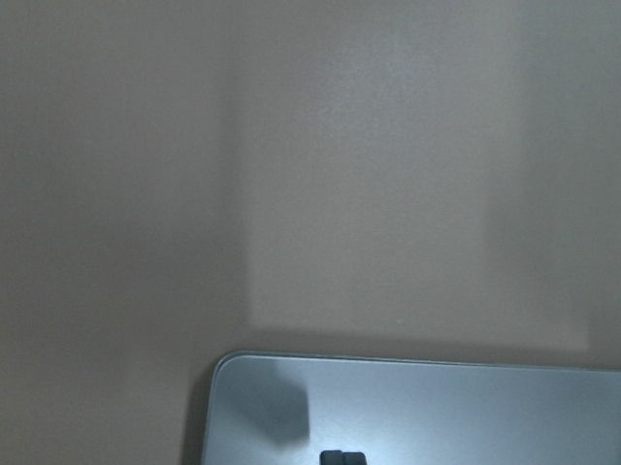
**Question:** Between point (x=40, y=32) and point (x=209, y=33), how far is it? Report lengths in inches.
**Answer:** 2.4 inches

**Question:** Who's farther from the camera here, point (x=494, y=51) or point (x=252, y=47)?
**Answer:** Point (x=494, y=51)

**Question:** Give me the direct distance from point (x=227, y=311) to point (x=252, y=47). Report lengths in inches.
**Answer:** 4.3 inches

